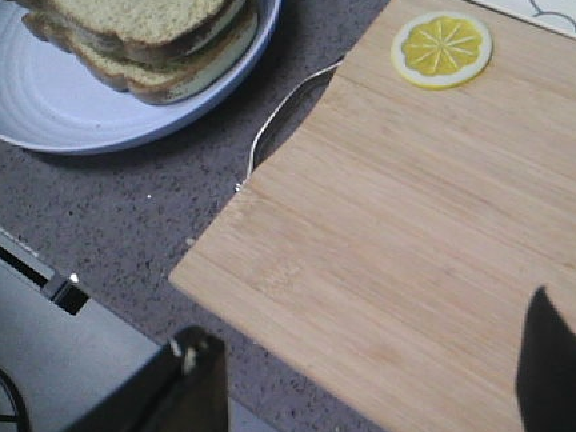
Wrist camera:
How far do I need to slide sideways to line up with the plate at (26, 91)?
Left: 22.6 centimeters
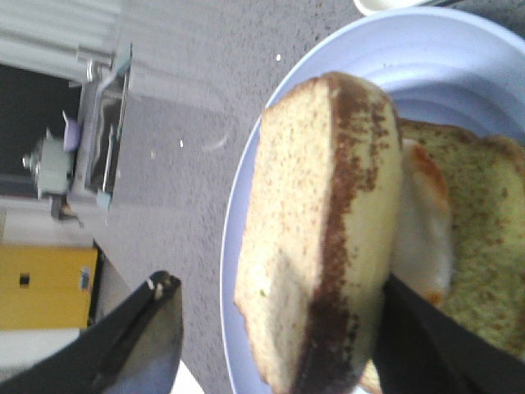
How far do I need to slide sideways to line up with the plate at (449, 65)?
Right: 7.2 centimeters
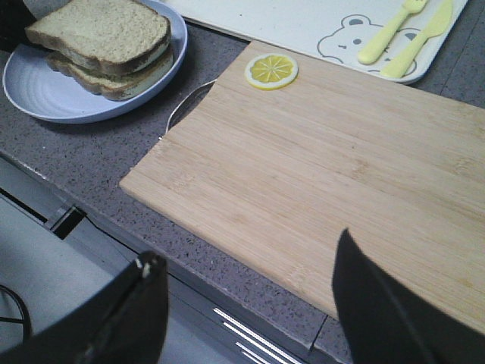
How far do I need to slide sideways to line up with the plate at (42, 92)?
Left: 24.7 centimeters
